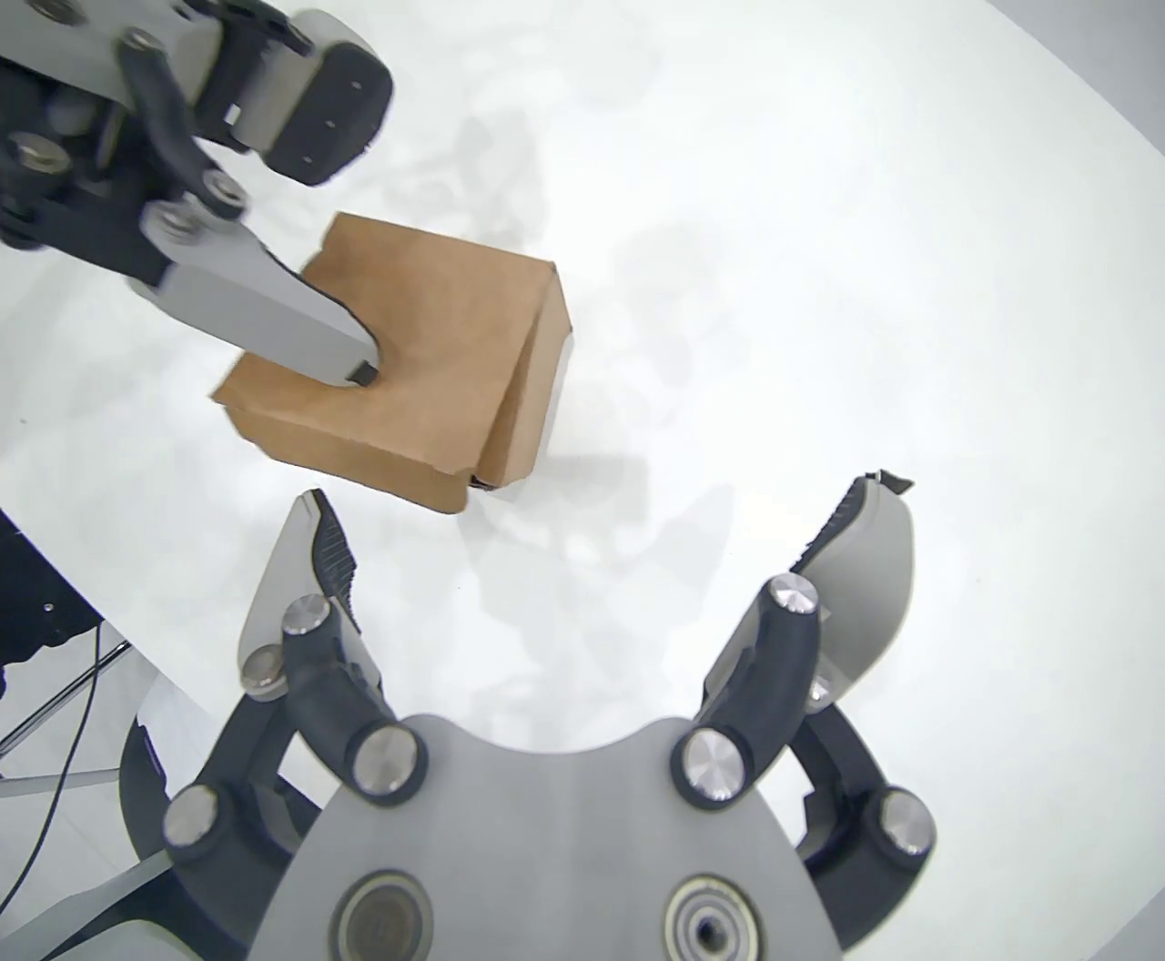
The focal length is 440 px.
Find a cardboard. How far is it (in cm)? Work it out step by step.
Location: (471, 325)
Edge pixels: (359, 483), (426, 233)
Span in the image = sqrt((426 - 359)**2 + (483 - 233)**2) = 259 px
Real span ~ 8.7 cm
Depth = focal length * real span / span in the image = 440 * 8.7 / 259 = 14.8 cm
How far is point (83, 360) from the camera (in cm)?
26.2
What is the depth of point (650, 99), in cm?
21.3
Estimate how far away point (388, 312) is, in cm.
13.9
